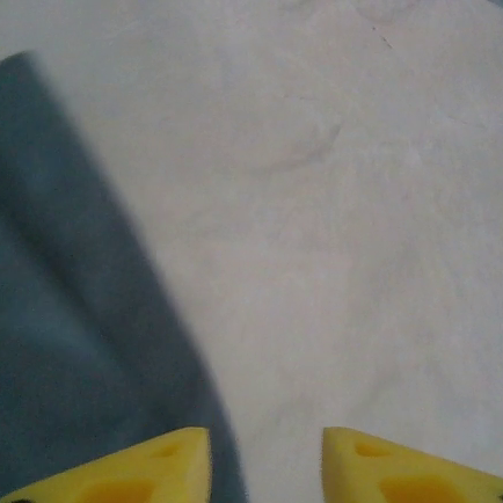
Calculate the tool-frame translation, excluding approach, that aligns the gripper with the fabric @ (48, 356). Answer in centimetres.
Left by 8.7 cm, then down by 3.6 cm.
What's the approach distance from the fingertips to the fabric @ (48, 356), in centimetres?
About 8.4 cm.
